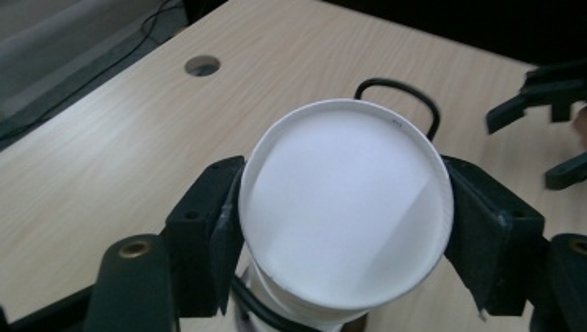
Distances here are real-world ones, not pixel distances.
* **the spot at pixel (286, 0) / the spot at pixel (408, 240) distance:** 59.2 cm
* **the spot at pixel (487, 67) to the spot at pixel (130, 3) dist:** 179.7 cm
* **the spot at pixel (54, 293) to the spot at pixel (349, 264) straight line:** 31.2 cm
